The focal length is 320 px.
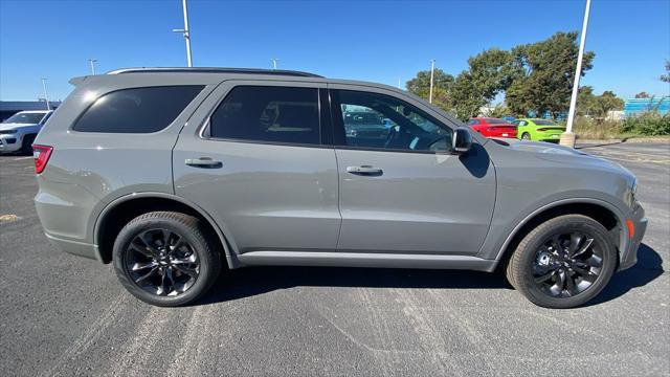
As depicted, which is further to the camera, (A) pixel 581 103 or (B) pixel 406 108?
(A) pixel 581 103

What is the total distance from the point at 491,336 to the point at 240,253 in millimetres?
2055

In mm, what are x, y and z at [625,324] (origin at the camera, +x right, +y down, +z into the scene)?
(2305, 1076, 2553)

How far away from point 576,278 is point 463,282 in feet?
3.02

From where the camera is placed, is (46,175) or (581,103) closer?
(46,175)

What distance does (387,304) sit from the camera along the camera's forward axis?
279 centimetres

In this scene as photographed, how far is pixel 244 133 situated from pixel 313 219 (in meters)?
0.87

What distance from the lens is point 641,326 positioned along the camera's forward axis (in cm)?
253

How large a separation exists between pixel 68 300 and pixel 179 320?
1.09 m

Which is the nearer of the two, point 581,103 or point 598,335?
point 598,335

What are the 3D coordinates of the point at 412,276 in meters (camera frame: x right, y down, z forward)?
(0.79, 0.89, 3.25)

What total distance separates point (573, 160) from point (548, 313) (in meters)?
1.29

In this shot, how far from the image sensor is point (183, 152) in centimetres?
246

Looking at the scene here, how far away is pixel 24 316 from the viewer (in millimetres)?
2535

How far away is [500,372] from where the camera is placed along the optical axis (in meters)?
2.08

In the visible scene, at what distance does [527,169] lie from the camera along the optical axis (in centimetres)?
252

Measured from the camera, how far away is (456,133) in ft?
7.73

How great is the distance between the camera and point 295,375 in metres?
2.03

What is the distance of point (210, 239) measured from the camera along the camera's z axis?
2.67 m

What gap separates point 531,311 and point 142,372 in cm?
296

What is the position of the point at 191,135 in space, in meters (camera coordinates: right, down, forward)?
(-1.12, -0.41, 2.50)
